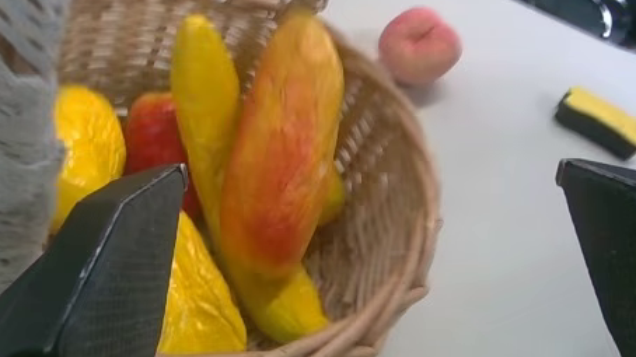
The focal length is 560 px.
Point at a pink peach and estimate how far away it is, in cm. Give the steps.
Pixel: (420, 48)
Opposite edges: (391, 21), (444, 74)
Size in the image = √((444 − 391)² + (74 − 21)²) = 75 px
Real size ≈ 5.8 cm
Distance from the camera = focal length × real size ÷ size in the image = 560 × 5.8 ÷ 75 = 43.3 cm
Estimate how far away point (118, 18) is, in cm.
28.6
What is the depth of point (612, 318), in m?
0.085
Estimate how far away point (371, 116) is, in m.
0.269
